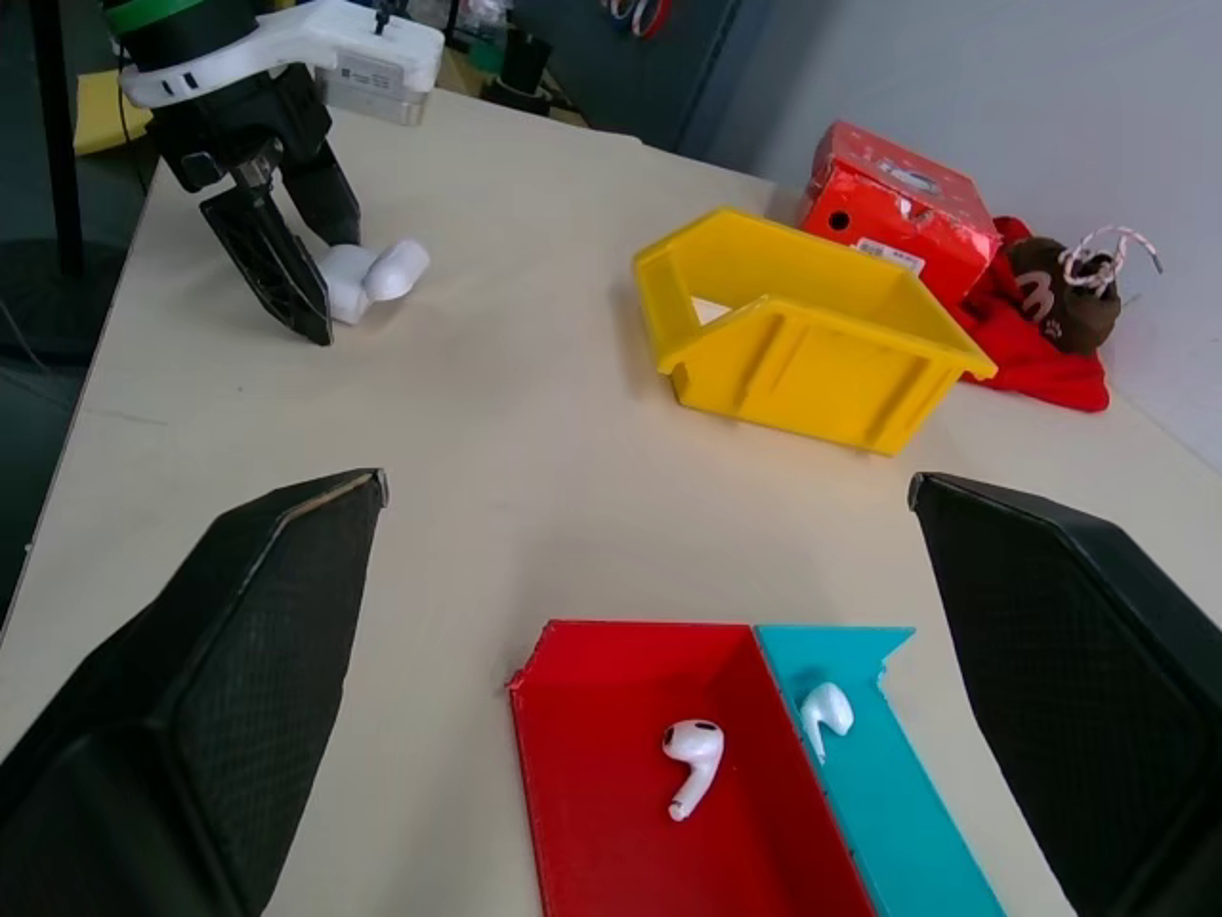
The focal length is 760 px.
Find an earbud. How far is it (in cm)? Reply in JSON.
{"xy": [694, 744], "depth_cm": 24.4}
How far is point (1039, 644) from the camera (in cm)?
7.3
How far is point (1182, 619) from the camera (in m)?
0.062
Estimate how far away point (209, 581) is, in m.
0.064
